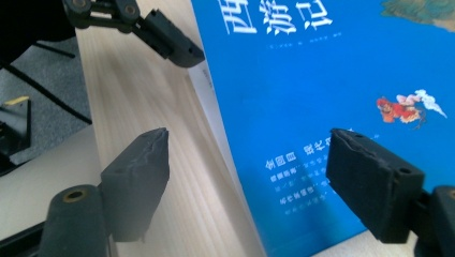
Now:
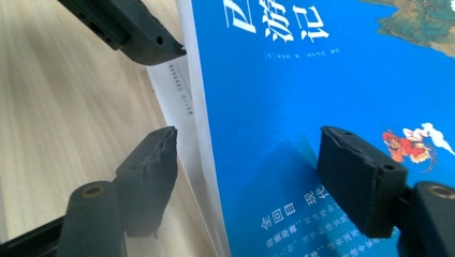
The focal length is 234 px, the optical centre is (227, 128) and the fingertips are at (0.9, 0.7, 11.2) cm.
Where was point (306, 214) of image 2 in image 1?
[305, 161]
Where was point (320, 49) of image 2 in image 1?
[323, 35]
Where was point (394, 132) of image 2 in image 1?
[388, 98]
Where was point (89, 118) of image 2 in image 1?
[150, 112]
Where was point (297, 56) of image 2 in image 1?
[300, 43]
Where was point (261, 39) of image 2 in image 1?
[263, 36]
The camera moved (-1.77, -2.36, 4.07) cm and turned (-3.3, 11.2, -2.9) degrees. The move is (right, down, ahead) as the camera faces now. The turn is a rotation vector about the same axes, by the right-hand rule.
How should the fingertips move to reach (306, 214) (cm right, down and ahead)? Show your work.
Match in image 1: (305, 161)
Lens distortion: small
With the camera's turn undone = (305, 161) rotated by (3.3, -11.2, 2.9) degrees = (255, 149)
Parallax in y = 149 - 214 = -65 px
Pixels from centre = 149 - 128 = 21 px
Depth = (focal length * move down - pixels from centre * move ahead) / parallax = (234 * (-2.36) - 21 * 4.07) / (-65) = (-552.24 - 85.47) / (-65) = -637.71 / (-65) = 9.8 cm
Right of the camera = (x - centre x) * depth / focal length = (306 - 227) * 9.8 / 234 = 3.3 cm
Down from the camera = (y - centre y) * depth / focal length = (214 - 128) * 9.8 / 234 = 3.6 cm
From the fingertips = (right, down, depth) - fingertips = (3.3, 3.6, 9.8) - (0.9, 0.7, 11.2) = (2.4, 2.9, -1.4) cm
Would closing now pinch that exact spot? no
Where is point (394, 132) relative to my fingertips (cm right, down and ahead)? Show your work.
Match in image 1: (388, 98)
Lens distortion: small
With the camera's turn undone = (388, 98) rotated by (3.3, -11.2, 2.9) degrees = (330, 94)
Parallax in x = 330 - 394 = -64 px
Pixels from centre = 330 - 227 = 103 px
Depth = (focal length * move right - pixels from centre * move ahead) / parallax = (234 * (-1.77) - 103 * 4.07) / (-64) = (-414.18 - 419.21) / (-64) = -833.39 / (-64) = 13.0 cm
Right of the camera = (x - centre x) * depth / focal length = (394 - 227) * 13.0 / 234 = 9.3 cm
Down from the camera = (y - centre y) * depth / focal length = (132 - 128) * 13.0 / 234 = 0.2 cm
From the fingertips = (right, down, depth) - fingertips = (9.3, 0.2, 13.0) - (0.9, 0.7, 11.2) = (8.4, -0.5, 1.8) cm
Would closing now pinch that exact spot? no
